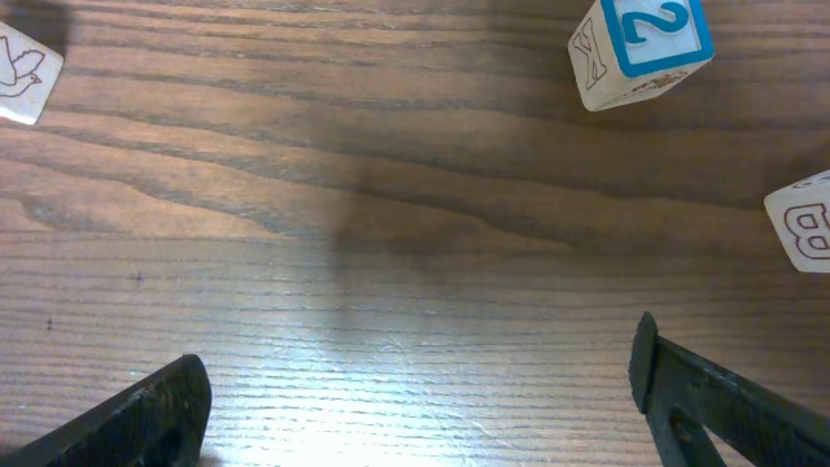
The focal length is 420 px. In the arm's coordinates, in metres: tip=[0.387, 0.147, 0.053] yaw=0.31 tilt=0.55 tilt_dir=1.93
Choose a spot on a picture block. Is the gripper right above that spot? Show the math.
Picture block: pixel (796, 205)
Spot straight below the gripper: (415, 346)
Error right in the image ≈ 0.129 m
Error up in the image ≈ 0.050 m
Image right, in the arm's axes = (cos(yaw), sin(yaw)) = (cos(0.31), sin(0.31)) = (0.952, 0.305)
Image up, in the arm's axes = (-sin(yaw), cos(yaw)) = (-0.305, 0.952)
Move = error right · image right + error up · image up = 0.129 · (0.952, 0.305) + 0.050 · (-0.305, 0.952) = (0.108, 0.087) m
New position = tip + move = (0.387, 0.147) + (0.108, 0.087) = (0.495, 0.234) m
Length of the move = √(0.108² + 0.087²) = 0.139 m
Lined up (within 0.02 m)? 0.139 ≥ 0.02, so no
